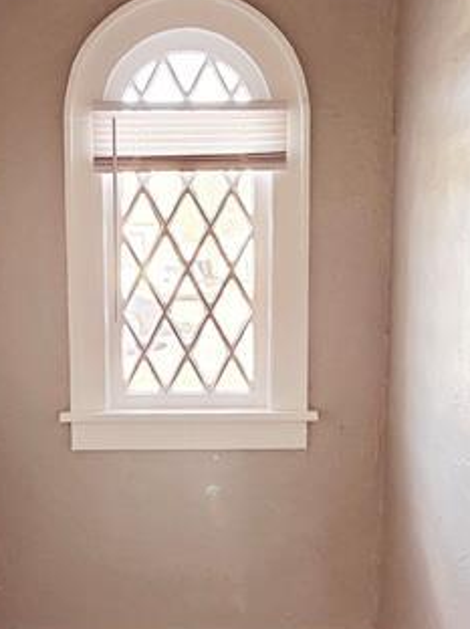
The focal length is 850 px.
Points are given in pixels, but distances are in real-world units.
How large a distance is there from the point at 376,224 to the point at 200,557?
1.18 meters

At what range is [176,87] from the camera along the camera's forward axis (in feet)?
8.73

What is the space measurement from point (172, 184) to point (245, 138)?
0.86 ft

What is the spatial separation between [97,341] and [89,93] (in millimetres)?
736

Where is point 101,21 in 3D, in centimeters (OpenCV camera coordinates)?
(-39, -85, 256)

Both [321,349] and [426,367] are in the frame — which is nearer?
[426,367]

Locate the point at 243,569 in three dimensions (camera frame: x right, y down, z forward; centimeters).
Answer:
(2, 83, 270)

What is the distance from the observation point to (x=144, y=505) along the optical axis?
8.75 ft

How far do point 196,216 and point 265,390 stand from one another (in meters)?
0.58

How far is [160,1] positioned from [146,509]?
5.02 ft

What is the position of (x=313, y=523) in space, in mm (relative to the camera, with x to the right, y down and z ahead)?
(250, 674, 2705)

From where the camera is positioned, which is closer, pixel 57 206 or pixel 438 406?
pixel 438 406

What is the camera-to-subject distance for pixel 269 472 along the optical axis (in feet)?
8.80

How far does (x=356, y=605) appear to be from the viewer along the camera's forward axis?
2.74m

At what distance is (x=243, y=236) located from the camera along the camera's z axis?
8.85ft

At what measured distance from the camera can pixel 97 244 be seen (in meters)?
2.59

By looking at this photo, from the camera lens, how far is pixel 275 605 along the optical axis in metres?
2.72

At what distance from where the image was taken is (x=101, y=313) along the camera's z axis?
8.57 ft

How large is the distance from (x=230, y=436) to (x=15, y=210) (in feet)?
3.13

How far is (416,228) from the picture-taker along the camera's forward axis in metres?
2.37
